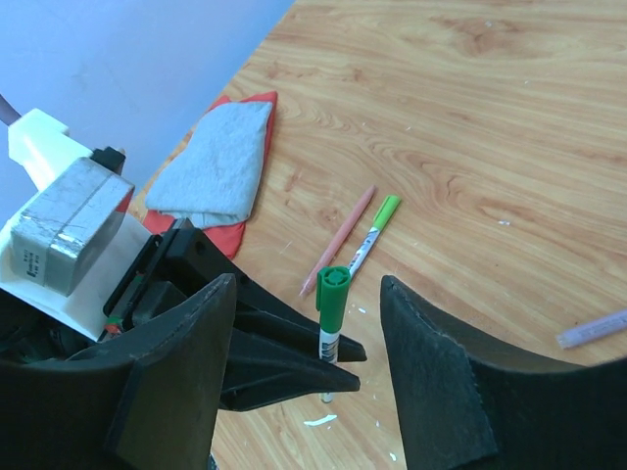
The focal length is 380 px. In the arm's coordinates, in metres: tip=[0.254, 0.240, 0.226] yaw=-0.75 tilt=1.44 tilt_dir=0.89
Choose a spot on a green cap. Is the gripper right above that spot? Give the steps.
Green cap: at (334, 279)
Going straight down, the gripper lands at: (314, 297)
Gap right in the image ≈ 0.011 m
Gap up in the image ≈ 0.004 m
Image right, in the arm's axes = (cos(yaw), sin(yaw)) = (cos(-0.75), sin(-0.75)) = (0.732, -0.682)
Image up, in the arm's axes = (-sin(yaw), cos(yaw)) = (0.682, 0.732)
Move = gap right * image right + gap up * image up = 0.011 * (0.732, -0.682) + 0.004 * (0.682, 0.732) = (0.011, -0.005) m
Goal = tip + move = (0.254, 0.240) + (0.011, -0.005) = (0.265, 0.235) m
Distance to move = sqrt(0.011^2 + (-0.005)^2) = 0.012 m
Lined up (within 0.02 m)? 0.012 < 0.02, so yes
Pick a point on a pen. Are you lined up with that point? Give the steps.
Pen: at (388, 206)
Going straight down, the gripper lands at: (314, 297)
Gap right in the image ≈ -0.013 m (measured in the arm's xy plane; from this camera angle, the point appears right of the landing spot)
Gap up in the image ≈ 0.171 m
Image right, in the arm's axes = (cos(yaw), sin(yaw)) = (cos(-0.75), sin(-0.75)) = (0.732, -0.682)
Image up, in the arm's axes = (-sin(yaw), cos(yaw)) = (0.682, 0.732)
Move = gap right * image right + gap up * image up = -0.013 * (0.732, -0.682) + 0.171 * (0.682, 0.732) = (0.107, 0.134) m
Goal = tip + move = (0.254, 0.240) + (0.107, 0.134) = (0.361, 0.374) m
Distance to move = sqrt(0.107^2 + 0.134^2) = 0.171 m
Lined up (within 0.02 m)? 0.171 >= 0.02, so no
